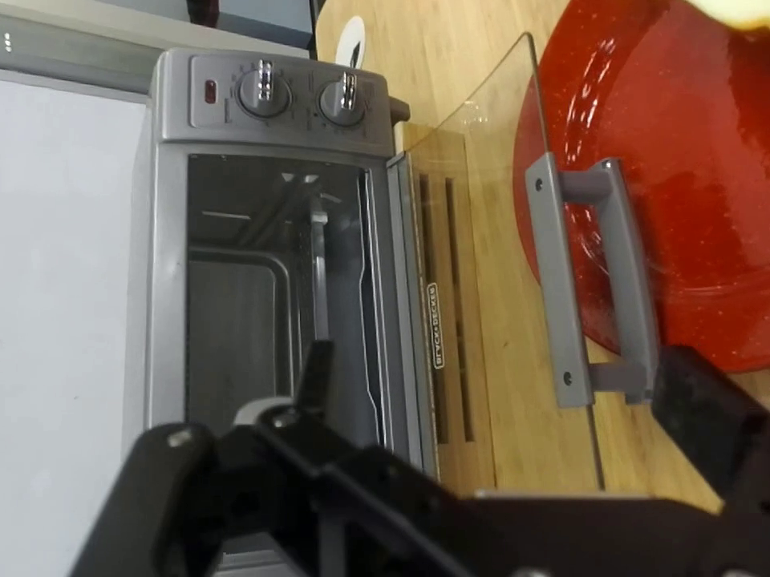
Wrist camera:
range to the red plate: 289 millimetres
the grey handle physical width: 54 millimetres
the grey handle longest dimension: 117 millimetres
